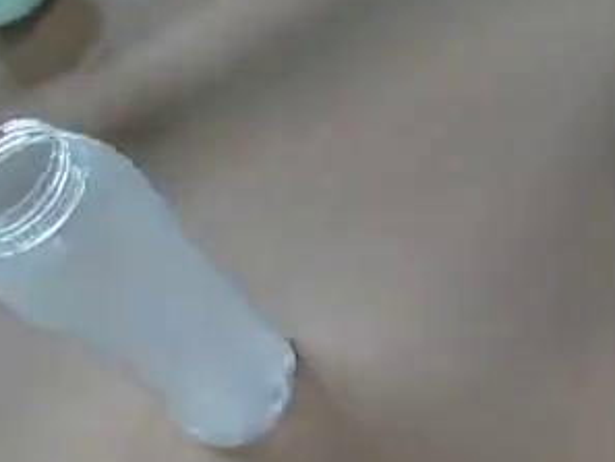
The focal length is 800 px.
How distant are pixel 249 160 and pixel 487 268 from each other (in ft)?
0.695

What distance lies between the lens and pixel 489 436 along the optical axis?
0.450 m

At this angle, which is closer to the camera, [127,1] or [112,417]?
[112,417]

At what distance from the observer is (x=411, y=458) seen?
1.504 ft

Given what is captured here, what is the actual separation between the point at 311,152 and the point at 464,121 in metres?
0.114

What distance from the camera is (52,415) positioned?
0.561 meters

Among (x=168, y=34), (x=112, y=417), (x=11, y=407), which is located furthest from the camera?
(x=168, y=34)

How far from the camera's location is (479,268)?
1.661 feet

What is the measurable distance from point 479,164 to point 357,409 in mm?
184

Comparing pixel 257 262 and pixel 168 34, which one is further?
pixel 168 34

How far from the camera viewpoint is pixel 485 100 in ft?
1.881

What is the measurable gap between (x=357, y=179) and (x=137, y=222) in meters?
0.251

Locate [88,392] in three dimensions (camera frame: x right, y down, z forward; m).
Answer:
(-0.156, 0.114, 0.561)

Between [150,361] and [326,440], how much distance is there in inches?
5.27

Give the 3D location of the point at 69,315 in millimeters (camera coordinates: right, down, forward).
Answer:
(-107, 38, 354)

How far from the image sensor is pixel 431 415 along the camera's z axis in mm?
467

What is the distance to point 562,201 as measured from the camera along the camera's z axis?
20.07 inches

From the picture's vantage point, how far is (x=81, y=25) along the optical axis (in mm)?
811

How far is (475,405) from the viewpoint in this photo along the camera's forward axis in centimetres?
46.2

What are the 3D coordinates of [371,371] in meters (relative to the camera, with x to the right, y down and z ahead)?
(0.038, 0.085, 0.494)

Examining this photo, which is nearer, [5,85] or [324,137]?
[324,137]

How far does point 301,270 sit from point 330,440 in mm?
122

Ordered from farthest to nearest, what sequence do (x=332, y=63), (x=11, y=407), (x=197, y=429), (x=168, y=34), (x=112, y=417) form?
(x=168, y=34) → (x=332, y=63) → (x=11, y=407) → (x=112, y=417) → (x=197, y=429)
